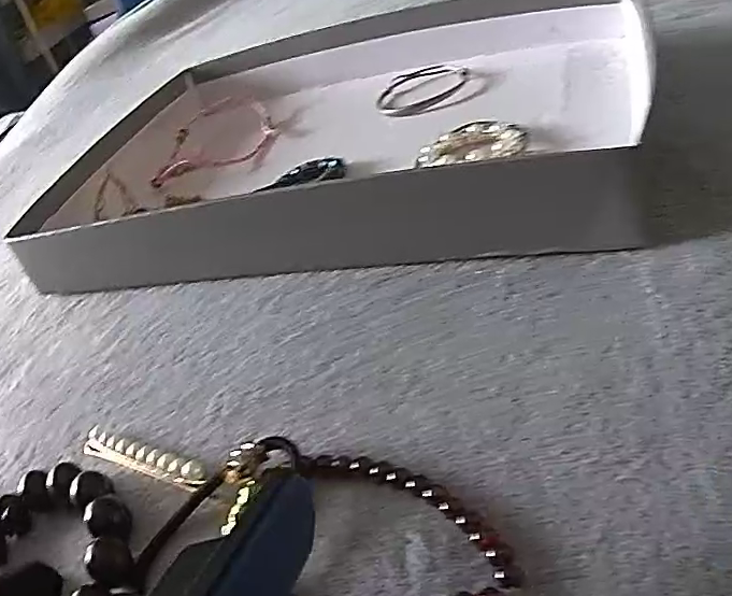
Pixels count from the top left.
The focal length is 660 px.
distance from camera to the spot at pixel <556, 34> in inches? Number only.

13.0

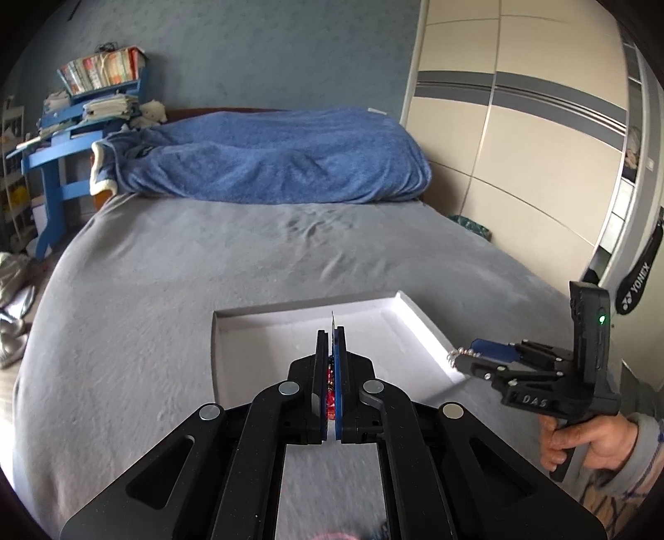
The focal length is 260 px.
distance from camera to the spot at pixel <218, 388> in inches? Number only.

8.9

